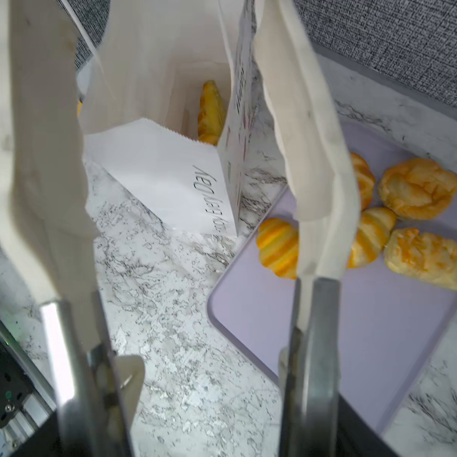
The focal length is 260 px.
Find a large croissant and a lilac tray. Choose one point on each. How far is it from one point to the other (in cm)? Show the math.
Large croissant: at (429, 258), depth ~ 32.2 cm
Lilac tray: at (396, 313), depth ~ 35.0 cm
Offset across the image ~ 7.8 cm
Depth offset = 35.0 - 32.2 = 2.8 cm
Straight-line distance = sqrt(offset across the image**2 + depth offset**2) = sqrt(7.8**2 + 2.8**2) = 8.3 cm
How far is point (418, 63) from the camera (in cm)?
41.4
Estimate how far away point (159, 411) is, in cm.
37.2
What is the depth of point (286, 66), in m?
0.081
